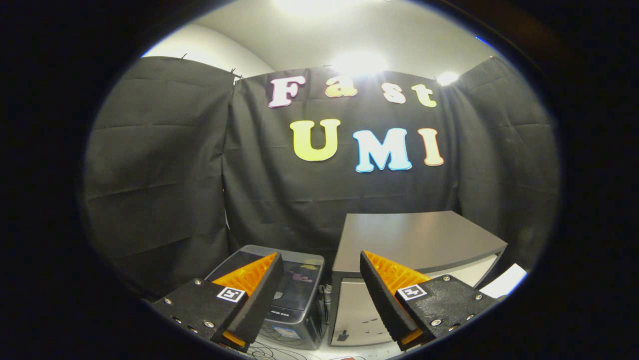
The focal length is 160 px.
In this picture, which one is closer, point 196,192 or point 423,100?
point 196,192

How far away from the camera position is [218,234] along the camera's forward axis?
0.836 m

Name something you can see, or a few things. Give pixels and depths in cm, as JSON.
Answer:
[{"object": "grey cabinet", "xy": [415, 239], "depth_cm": 29.8}]

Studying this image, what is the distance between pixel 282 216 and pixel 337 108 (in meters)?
0.905

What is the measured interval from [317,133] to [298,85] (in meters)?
0.488

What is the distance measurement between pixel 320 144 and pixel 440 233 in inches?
35.02

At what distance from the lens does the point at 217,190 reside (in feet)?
2.841

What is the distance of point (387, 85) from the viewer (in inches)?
37.27

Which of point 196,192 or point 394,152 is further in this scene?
point 394,152

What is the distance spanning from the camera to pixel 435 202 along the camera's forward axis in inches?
36.01

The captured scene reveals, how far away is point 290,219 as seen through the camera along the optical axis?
3.292 feet

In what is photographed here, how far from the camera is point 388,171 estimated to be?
0.968 m

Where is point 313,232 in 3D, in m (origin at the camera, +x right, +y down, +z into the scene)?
(-0.069, 0.337, 1.005)

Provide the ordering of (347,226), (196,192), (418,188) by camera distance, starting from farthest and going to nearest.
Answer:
(418,188)
(196,192)
(347,226)

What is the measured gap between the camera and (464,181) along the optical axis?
30.90 inches

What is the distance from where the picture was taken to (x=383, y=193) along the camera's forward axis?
97.8 centimetres

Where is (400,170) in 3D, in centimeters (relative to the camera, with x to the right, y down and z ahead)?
(48.4, -11.8, 95.3)

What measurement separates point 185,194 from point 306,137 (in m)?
0.850
